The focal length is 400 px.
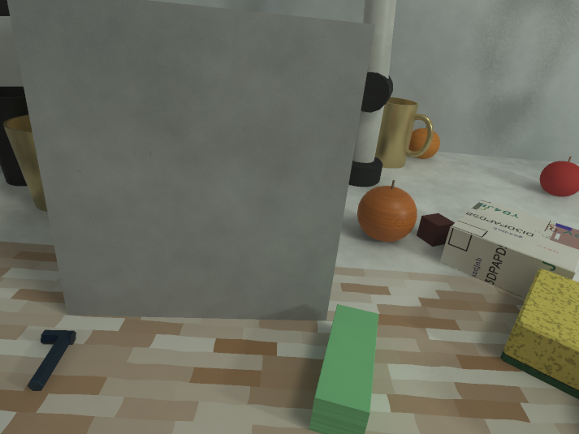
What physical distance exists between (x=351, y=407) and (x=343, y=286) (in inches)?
6.09

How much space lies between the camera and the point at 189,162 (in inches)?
10.13

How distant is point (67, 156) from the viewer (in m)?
0.25

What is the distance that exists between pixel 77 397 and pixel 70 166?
0.14m

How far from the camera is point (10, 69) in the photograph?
64.4 centimetres

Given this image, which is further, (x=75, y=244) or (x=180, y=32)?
(x=75, y=244)

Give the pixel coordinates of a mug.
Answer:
[399, 132]

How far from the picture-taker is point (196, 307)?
0.31 metres

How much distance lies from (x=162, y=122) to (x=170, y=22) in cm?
5.7

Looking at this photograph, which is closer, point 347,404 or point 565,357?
point 347,404

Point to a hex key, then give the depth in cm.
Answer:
[53, 355], 25.9 cm

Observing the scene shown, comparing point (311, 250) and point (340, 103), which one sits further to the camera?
point (311, 250)

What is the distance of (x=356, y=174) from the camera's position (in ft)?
1.95

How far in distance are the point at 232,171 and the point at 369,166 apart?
0.37 meters

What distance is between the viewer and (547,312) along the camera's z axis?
29.7 centimetres

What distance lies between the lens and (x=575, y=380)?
271 millimetres

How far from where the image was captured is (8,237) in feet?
1.29

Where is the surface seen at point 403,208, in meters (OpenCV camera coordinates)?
(0.121, -0.010, 0.420)

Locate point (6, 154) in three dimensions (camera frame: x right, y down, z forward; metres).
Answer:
(-0.337, -0.075, 0.477)

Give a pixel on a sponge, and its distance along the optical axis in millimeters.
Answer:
(568, 337), 273 millimeters

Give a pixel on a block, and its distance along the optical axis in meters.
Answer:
(347, 376), 0.239 meters
